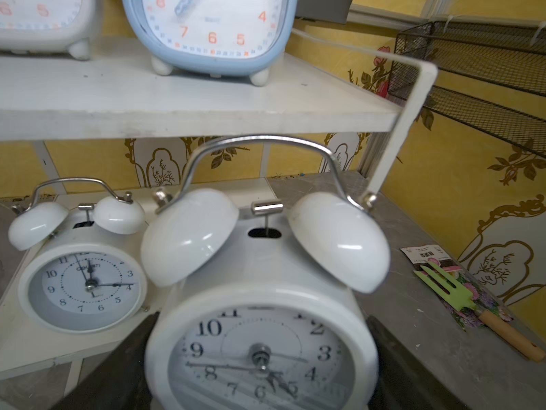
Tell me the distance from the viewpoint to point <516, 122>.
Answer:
Roughly 18.6 inches
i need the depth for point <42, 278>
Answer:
Roughly 5.6 inches
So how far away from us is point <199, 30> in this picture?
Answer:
Roughly 4.8 inches
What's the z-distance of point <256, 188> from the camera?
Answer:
Roughly 14.1 inches
